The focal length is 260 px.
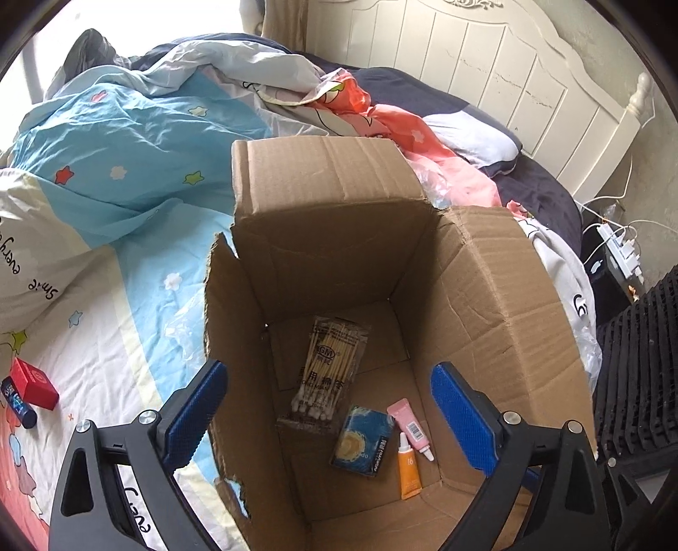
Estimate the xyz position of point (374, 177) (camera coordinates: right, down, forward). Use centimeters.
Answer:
(3.4, -8.6, 18.4)

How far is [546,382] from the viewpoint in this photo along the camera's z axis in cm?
11.7

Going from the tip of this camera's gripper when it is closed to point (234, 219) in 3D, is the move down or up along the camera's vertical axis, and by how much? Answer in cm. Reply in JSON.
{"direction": "up", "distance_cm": 8.1}

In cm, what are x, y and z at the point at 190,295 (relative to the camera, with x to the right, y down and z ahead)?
(-18.0, 0.6, 30.5)

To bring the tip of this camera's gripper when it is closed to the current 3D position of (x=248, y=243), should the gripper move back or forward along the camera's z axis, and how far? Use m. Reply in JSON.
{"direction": "forward", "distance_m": 0.046}

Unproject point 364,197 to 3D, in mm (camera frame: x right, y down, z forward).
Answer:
(24, -65, 175)

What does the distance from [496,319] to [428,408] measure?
0.14 m

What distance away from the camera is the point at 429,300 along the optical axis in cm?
22.8

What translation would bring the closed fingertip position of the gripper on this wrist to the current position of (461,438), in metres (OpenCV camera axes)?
(0.050, 0.021, -0.053)

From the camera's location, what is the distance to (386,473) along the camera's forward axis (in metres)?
0.21

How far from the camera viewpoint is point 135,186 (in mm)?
288

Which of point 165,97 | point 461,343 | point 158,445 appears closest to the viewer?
point 158,445

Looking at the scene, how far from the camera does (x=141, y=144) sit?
0.848 ft

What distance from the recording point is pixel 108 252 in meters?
0.32

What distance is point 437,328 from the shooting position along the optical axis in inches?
8.64

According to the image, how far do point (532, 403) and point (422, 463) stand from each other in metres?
0.16

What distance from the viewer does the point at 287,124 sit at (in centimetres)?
36.9

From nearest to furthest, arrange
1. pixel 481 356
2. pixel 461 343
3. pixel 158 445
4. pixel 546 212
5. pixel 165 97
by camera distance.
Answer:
pixel 158 445, pixel 481 356, pixel 461 343, pixel 165 97, pixel 546 212

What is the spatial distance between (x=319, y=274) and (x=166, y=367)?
0.693ft

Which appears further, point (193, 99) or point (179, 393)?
point (193, 99)

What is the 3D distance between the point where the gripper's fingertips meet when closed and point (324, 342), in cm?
14.1

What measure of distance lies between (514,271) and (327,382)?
0.643 ft

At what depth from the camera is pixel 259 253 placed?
0.19m

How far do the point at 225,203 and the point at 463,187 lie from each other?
40.2cm

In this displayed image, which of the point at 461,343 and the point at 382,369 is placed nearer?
the point at 461,343

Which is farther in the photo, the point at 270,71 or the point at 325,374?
the point at 270,71

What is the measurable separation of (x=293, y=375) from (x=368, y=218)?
17.2 cm
